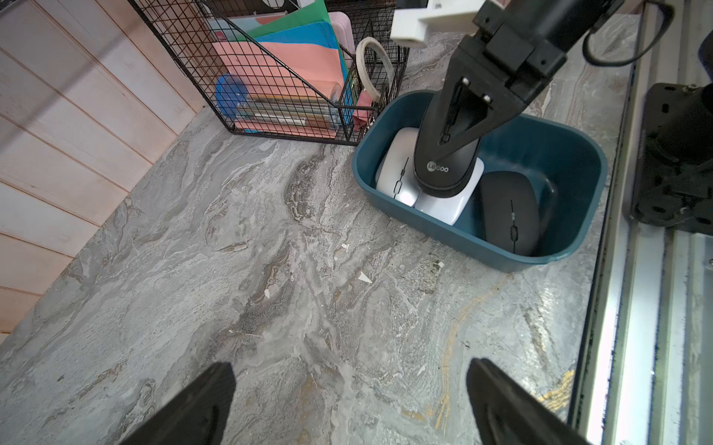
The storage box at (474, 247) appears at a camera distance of 10 in.
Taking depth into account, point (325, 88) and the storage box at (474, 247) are 13 in apart.
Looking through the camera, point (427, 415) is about 10 in away.
